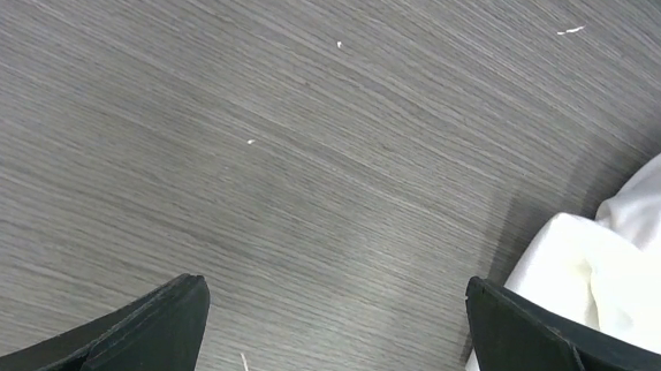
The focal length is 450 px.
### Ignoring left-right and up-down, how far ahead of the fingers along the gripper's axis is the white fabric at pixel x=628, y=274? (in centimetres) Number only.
5.6

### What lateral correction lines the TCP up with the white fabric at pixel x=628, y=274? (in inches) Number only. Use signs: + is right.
+6.2

